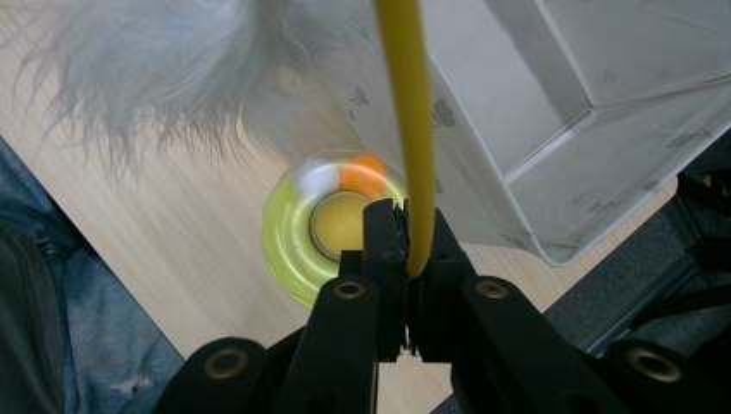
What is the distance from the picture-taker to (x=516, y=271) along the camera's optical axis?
440 mm

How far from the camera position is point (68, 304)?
1.191 ft

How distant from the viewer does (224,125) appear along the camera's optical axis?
37.2cm

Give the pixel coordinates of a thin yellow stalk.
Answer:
(411, 130)

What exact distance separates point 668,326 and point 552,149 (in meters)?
1.210

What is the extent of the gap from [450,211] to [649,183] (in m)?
0.134

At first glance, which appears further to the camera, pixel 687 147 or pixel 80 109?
pixel 80 109

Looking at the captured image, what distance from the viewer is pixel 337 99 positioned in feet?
1.266

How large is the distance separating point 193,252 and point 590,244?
0.338 m

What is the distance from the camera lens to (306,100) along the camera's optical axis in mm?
388

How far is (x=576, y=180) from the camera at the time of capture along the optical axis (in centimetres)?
32.6

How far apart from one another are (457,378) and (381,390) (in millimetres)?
370

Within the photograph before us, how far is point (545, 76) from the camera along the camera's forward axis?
445 mm

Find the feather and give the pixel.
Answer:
[174,78]

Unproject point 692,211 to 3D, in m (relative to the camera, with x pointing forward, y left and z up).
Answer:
(1.251, -1.101, -0.016)

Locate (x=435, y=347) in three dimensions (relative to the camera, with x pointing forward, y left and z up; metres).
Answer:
(0.083, -0.016, -0.031)

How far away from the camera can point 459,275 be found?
81 millimetres

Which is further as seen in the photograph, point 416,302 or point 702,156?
point 702,156

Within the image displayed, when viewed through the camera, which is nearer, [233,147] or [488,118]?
[233,147]
